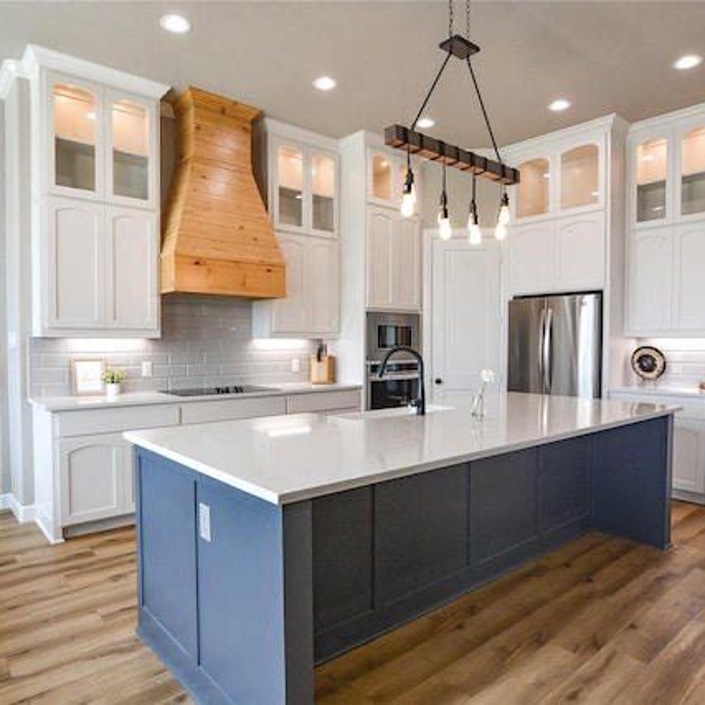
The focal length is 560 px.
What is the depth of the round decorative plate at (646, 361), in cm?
453.9
